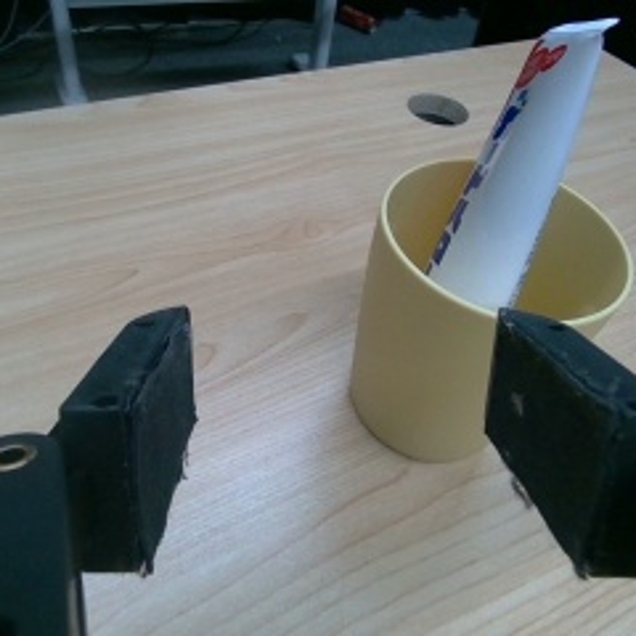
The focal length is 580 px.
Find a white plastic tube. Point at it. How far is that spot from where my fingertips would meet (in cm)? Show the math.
Where the fingertips would meet: pixel (335, 356), depth ≈ 11.4 cm
White plastic tube: pixel (486, 245), depth ≈ 19.4 cm
Forward = object depth - fingertip depth = 19.4 - 11.4 = 8.0 cm
Right of the fingertips ≈ 5.8 cm
Down from the fingertips ≈ -3.2 cm
Total distance = √(forward² + right² + down²) = √(8.0² + 5.8² + (-3.2)²) = 10.4 cm
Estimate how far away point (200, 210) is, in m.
0.341
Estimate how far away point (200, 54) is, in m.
1.863
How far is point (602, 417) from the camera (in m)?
0.071
